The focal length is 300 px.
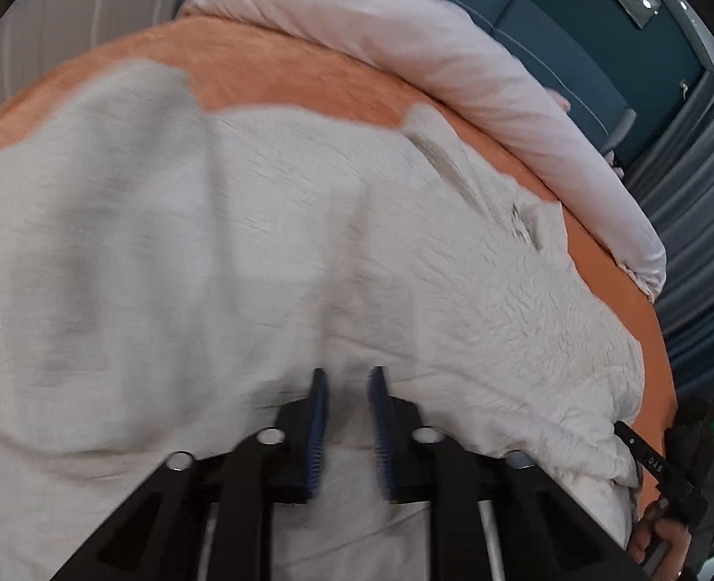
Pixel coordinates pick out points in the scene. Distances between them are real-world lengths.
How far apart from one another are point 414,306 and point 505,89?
23.06 inches

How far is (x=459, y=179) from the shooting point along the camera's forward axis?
0.772ft

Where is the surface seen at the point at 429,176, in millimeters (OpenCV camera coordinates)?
(58, -91, 225)

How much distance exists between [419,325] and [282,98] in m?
0.289

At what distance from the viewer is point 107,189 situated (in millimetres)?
85

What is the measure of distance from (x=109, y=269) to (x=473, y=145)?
52.5 cm

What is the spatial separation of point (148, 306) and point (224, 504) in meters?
0.075

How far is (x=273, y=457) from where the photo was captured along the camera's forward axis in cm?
6.9

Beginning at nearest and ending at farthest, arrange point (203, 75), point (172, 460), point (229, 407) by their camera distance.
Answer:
point (172, 460) → point (229, 407) → point (203, 75)

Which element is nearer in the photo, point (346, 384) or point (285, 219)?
point (346, 384)

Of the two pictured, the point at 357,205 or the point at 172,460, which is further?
the point at 357,205

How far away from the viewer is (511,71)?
442 mm

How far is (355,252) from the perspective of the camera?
15.6 centimetres

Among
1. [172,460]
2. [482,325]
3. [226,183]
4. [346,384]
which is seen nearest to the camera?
[172,460]

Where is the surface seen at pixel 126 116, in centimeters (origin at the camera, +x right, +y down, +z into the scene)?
(-10.2, -8.0, 8.8)

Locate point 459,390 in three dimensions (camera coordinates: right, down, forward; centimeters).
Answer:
(5.1, 4.8, 13.7)

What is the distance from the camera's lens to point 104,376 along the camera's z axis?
0.234ft

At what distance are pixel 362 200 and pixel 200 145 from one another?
0.329 ft

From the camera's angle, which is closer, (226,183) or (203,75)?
(226,183)

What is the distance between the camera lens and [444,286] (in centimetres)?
16.6

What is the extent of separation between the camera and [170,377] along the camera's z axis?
9.0 centimetres

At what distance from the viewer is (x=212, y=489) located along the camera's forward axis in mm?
61

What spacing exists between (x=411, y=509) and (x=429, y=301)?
10.3cm
